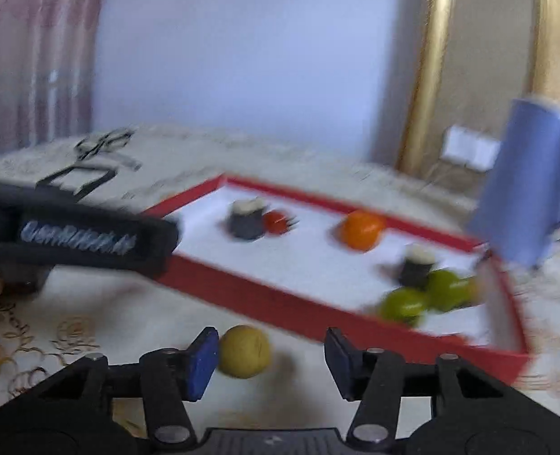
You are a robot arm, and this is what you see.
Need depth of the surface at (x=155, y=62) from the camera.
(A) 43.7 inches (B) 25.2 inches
A
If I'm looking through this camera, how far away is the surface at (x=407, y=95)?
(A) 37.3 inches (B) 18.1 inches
A
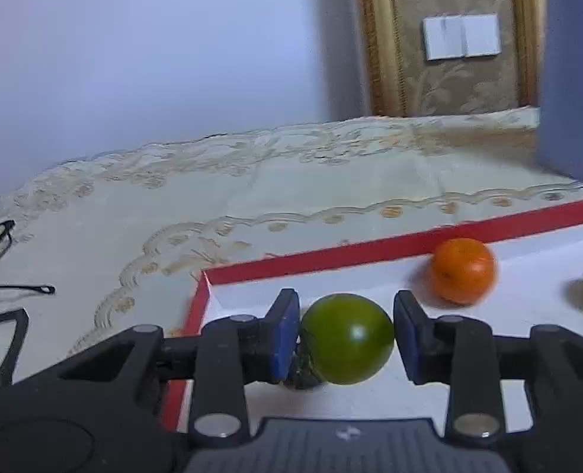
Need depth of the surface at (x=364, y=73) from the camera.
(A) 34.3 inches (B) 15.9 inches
A
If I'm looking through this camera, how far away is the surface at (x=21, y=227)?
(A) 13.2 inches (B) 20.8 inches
B
